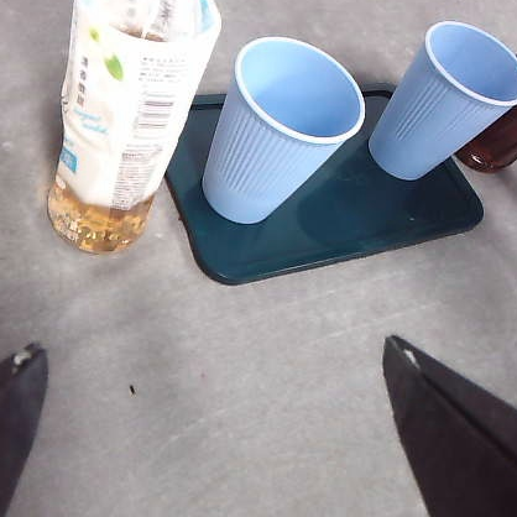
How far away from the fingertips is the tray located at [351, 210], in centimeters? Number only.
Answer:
33.2
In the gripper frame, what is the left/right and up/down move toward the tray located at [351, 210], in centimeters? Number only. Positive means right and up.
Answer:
(10.4, -7.5)
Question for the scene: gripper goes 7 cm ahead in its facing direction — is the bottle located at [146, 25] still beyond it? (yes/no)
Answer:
yes
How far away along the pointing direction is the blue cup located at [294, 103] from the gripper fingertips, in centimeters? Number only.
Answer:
27.6
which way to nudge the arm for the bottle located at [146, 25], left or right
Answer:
left
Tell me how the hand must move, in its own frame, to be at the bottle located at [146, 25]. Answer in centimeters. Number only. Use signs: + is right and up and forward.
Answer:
(-3.0, 6.5, 13.6)
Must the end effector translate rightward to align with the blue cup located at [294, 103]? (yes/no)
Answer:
yes
